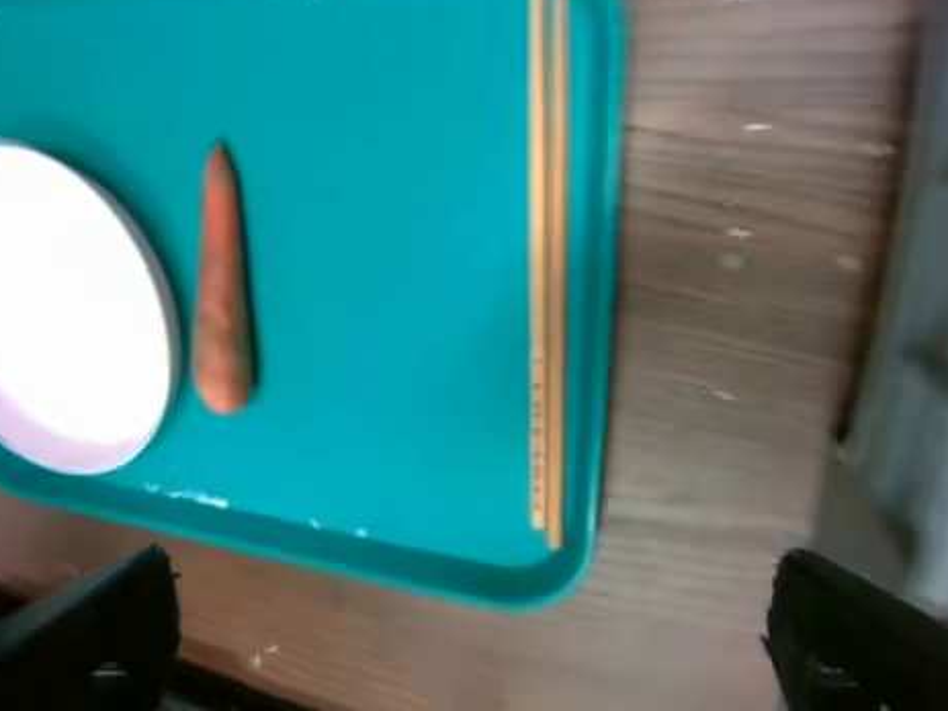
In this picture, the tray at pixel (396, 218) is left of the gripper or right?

left

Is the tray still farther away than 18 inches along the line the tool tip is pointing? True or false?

false

